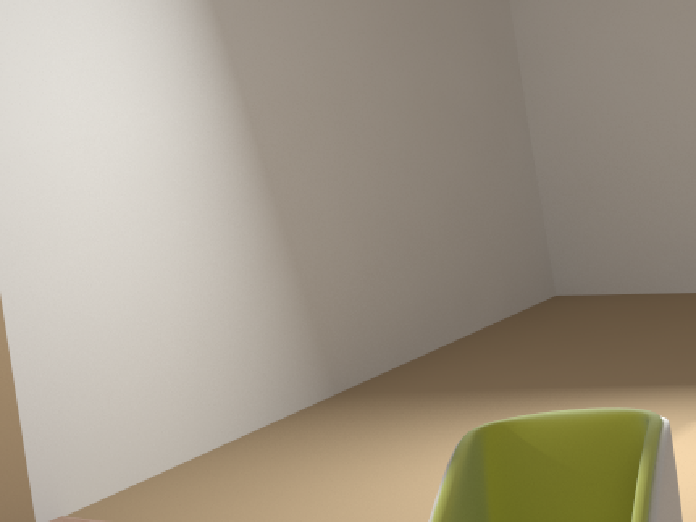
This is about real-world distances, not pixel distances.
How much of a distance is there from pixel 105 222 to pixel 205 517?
3.90 ft

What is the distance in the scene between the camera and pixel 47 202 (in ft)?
17.6

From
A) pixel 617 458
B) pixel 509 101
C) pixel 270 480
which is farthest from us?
pixel 509 101

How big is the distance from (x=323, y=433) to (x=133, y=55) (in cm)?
166

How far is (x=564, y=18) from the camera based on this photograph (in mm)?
7263

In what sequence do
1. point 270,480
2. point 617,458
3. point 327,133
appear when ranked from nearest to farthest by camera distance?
point 617,458
point 270,480
point 327,133

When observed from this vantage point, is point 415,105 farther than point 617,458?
Yes

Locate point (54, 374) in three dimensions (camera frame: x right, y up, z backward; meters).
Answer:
(-1.04, -0.39, -5.39)

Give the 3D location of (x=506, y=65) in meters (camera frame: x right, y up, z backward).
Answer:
(0.83, 1.02, -7.43)

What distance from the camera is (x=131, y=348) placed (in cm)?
564

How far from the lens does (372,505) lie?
191 inches

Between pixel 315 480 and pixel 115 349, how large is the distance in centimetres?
94

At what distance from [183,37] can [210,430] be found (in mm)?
1564

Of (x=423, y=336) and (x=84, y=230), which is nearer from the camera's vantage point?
(x=84, y=230)

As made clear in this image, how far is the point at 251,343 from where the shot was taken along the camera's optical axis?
20.0 feet

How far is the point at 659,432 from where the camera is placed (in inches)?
90.1

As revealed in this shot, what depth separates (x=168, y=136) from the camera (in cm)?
576

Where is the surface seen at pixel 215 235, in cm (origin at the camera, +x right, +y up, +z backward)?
(-54, 11, -595)

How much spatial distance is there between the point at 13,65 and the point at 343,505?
194cm

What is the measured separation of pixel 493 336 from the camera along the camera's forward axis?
6991mm

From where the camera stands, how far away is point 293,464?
5.50 m

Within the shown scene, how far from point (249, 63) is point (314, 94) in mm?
404

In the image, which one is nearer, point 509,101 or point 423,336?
point 423,336
